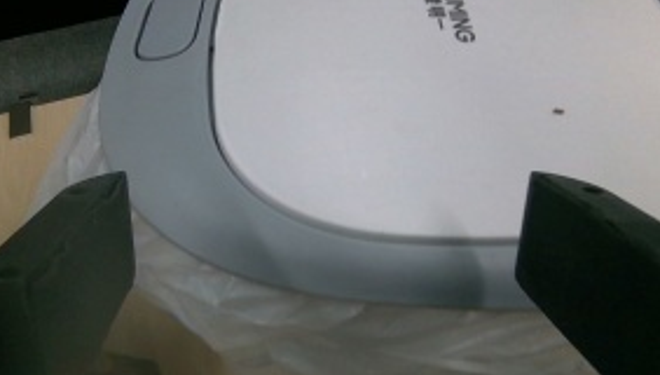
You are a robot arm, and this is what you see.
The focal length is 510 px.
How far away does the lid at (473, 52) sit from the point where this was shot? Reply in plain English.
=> The camera is separated from the lid at (473, 52) by 0.160 meters.
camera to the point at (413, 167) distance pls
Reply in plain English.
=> The point at (413, 167) sits 0.133 meters from the camera.
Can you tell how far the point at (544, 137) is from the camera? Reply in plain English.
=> The camera sees the point at (544, 137) at a depth of 0.143 meters.
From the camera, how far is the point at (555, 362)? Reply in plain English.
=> The point at (555, 362) lies at roughly 0.140 meters from the camera.
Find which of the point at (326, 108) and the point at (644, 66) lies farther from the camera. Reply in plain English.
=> Between the point at (326, 108) and the point at (644, 66), the one lying at greater depth is the point at (644, 66).
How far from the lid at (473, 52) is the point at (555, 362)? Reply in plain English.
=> The distance from the point at (555, 362) to the lid at (473, 52) is 0.090 meters.
